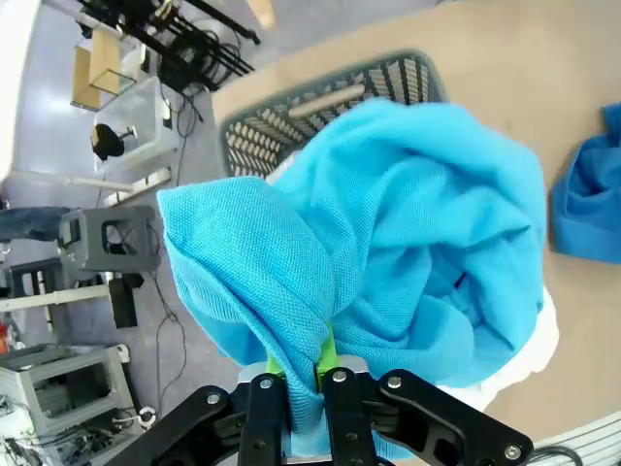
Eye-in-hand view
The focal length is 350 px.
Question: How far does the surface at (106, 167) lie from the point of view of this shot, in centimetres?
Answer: 161.5 cm

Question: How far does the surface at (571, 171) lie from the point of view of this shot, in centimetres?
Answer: 30.7 cm

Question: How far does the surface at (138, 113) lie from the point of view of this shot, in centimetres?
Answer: 171.2 cm

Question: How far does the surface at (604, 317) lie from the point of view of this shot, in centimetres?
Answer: 30.8 cm

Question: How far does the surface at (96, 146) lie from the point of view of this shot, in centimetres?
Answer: 156.2 cm

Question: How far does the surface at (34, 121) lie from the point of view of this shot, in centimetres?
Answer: 237.9 cm

